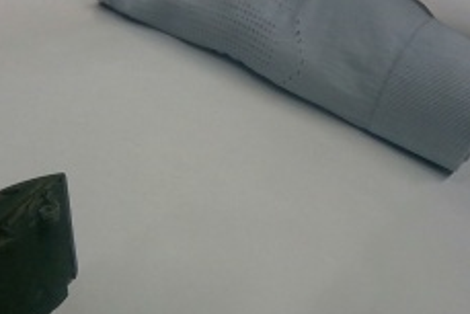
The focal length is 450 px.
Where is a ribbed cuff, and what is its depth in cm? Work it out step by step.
Position in the image: (442, 93)
Edges: (411, 151), (467, 39)
Size in pixels = √((467 - 411)² + (151 - 39)²) = 125 px
Real size ≈ 7.1 cm
Distance from the camera = focal length · real size / size in pixels = 450 · 7.1 / 125 = 25.6 cm
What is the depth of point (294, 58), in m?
0.27
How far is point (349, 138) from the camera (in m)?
0.26
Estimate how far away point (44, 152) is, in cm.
21.3
